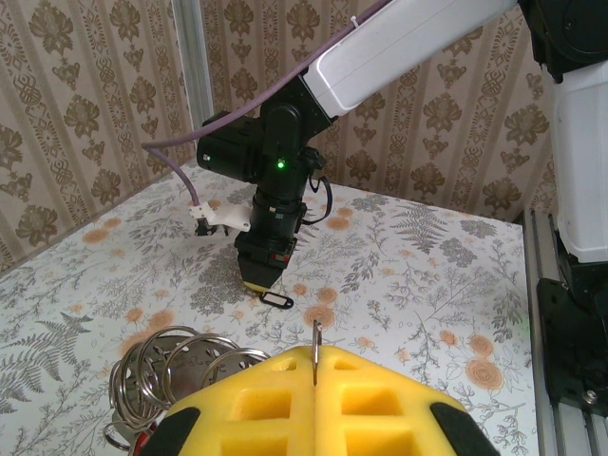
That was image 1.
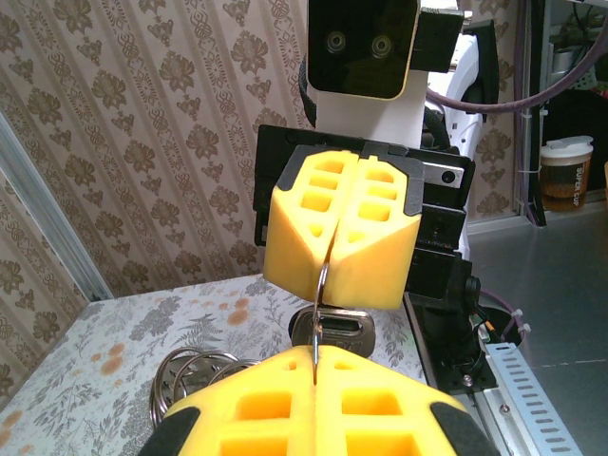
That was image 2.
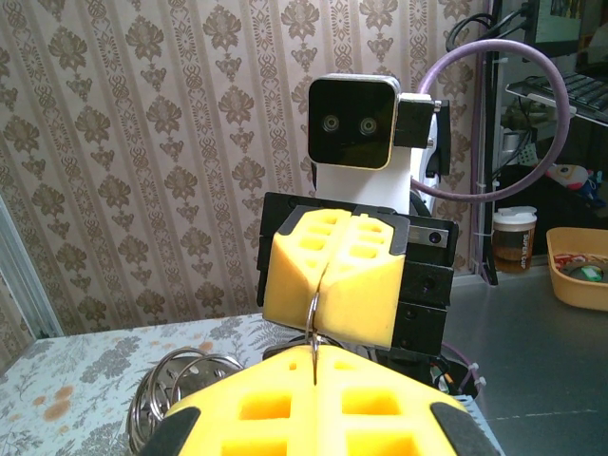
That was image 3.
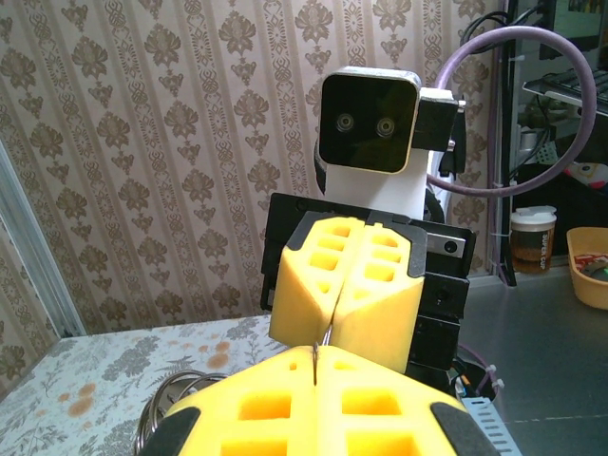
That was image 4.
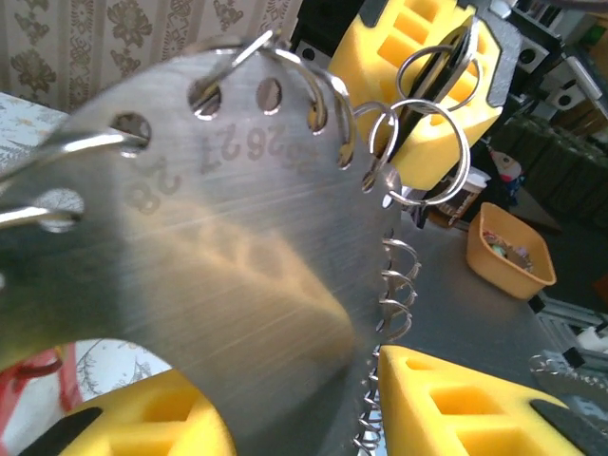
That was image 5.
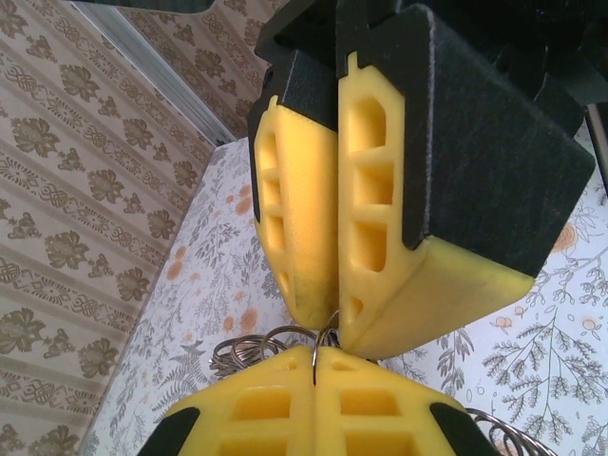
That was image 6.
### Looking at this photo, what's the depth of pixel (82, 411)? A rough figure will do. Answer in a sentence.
Seen from the camera, pixel (82, 411) lies at a depth of 614 millimetres.

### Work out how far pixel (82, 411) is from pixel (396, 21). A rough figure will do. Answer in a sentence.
A string stretched from pixel (82, 411) to pixel (396, 21) would measure 759 millimetres.

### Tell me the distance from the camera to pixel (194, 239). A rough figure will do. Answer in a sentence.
From where the picture was taken, pixel (194, 239) is about 731 millimetres away.

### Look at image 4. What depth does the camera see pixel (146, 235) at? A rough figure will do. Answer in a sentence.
From where the picture was taken, pixel (146, 235) is about 820 millimetres away.

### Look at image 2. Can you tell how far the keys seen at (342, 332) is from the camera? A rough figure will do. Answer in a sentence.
Seen from the camera, the keys seen at (342, 332) lie at a depth of 110 millimetres.

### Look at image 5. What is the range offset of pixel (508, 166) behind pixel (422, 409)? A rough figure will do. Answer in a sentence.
Pixel (508, 166) sits deeper in the scene than pixel (422, 409), by 1175 millimetres.

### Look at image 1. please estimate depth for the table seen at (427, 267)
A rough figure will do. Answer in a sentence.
The depth of the table seen at (427, 267) is 565 millimetres.

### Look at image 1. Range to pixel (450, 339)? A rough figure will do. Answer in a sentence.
Pixel (450, 339) sits 456 millimetres from the camera.

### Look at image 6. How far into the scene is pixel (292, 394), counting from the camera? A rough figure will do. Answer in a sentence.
The picture puts pixel (292, 394) at a depth of 69 millimetres.

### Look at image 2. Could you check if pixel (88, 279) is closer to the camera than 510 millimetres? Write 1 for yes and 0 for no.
0

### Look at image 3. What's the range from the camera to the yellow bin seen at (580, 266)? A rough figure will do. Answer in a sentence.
The camera's distance to the yellow bin seen at (580, 266) comes out to 771 millimetres.

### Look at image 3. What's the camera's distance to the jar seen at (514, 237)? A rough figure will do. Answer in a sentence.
The camera's distance to the jar seen at (514, 237) comes out to 786 millimetres.

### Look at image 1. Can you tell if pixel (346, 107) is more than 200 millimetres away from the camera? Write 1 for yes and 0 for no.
1

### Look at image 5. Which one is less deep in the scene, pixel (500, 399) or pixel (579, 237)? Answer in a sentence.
Between pixel (500, 399) and pixel (579, 237), the one closer to the camera is pixel (500, 399).

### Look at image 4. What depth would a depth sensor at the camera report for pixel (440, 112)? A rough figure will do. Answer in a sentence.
Measured from the camera, pixel (440, 112) is 163 millimetres away.

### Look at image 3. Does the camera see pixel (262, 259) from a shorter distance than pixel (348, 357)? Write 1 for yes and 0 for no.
0

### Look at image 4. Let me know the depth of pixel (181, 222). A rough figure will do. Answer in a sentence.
Pixel (181, 222) has a depth from the camera of 808 millimetres.

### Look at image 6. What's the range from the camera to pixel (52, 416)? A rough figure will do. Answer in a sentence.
The camera is separated from pixel (52, 416) by 579 millimetres.

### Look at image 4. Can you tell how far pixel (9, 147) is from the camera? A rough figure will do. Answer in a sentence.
The camera's distance to pixel (9, 147) comes out to 750 millimetres.

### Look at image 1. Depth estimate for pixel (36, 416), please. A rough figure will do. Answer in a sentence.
Measured from the camera, pixel (36, 416) is 369 millimetres away.

